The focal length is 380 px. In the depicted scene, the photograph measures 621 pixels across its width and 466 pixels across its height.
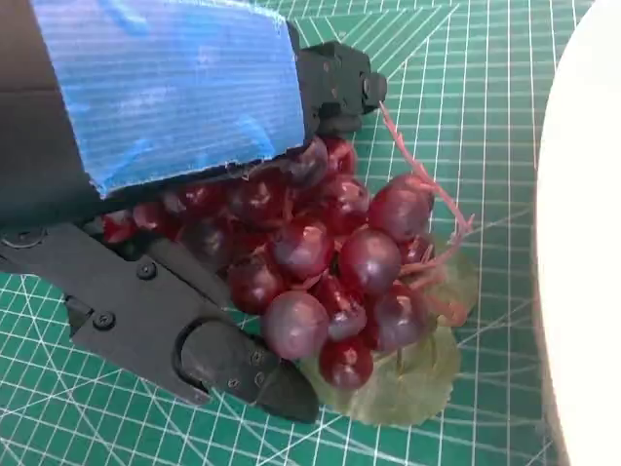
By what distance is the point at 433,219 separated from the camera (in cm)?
15.6

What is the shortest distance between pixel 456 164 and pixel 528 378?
0.296 ft

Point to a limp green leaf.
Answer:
(407, 365)

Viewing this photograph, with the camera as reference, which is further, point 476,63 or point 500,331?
point 476,63

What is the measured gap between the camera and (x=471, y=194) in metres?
0.16

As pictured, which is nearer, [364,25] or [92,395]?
[92,395]

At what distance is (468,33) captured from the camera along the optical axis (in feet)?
0.68

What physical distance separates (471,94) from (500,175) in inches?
2.00

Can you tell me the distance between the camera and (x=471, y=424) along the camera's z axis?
4.70 inches

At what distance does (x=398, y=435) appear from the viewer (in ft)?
0.40

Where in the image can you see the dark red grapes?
[325,263]

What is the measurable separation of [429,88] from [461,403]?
14.8cm

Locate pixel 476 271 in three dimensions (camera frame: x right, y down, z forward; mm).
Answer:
(61, 14, 141)

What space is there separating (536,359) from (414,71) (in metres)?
0.15

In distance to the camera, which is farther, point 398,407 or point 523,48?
point 523,48

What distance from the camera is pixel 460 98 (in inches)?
7.33

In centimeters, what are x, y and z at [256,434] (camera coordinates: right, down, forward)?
(-1.9, 7.1, 13.3)

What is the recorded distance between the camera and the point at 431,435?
0.396 feet

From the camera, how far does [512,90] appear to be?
181mm
